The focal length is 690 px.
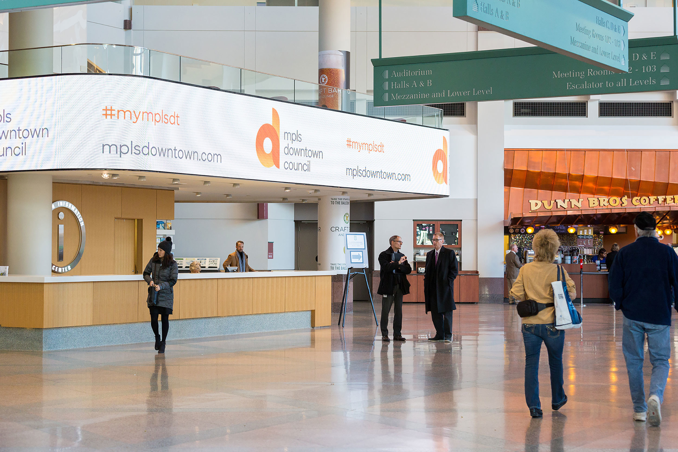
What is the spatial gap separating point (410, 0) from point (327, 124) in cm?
995

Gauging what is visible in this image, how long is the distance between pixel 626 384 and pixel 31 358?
7.45 meters

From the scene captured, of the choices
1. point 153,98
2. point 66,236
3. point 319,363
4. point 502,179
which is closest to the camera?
point 319,363

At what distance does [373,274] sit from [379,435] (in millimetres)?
16038

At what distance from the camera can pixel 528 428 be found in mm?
5555

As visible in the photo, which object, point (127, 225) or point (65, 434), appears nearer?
point (65, 434)

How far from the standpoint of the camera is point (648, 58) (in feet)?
26.3

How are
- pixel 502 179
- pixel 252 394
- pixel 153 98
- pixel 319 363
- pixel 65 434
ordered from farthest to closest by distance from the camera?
pixel 502 179 > pixel 153 98 > pixel 319 363 > pixel 252 394 > pixel 65 434

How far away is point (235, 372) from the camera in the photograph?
8250mm

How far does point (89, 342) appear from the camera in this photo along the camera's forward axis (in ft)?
34.2

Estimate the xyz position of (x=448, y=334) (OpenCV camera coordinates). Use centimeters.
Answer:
(175, 174, 1111)

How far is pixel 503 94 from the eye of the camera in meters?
8.45

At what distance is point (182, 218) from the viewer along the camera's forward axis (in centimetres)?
2161

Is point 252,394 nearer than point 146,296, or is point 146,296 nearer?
point 252,394

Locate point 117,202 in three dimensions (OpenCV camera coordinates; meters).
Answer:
(-4.38, -0.46, 13.66)

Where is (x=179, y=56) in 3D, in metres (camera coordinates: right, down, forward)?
(-2.55, -2.71, 11.06)

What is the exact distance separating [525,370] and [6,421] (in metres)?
4.41

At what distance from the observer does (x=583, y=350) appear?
10.3 meters

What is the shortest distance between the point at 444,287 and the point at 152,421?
6.15 metres

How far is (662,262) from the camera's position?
19.1ft

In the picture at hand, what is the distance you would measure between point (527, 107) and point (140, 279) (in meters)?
14.9

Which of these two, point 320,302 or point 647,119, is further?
point 647,119

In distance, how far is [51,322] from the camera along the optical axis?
32.7 ft
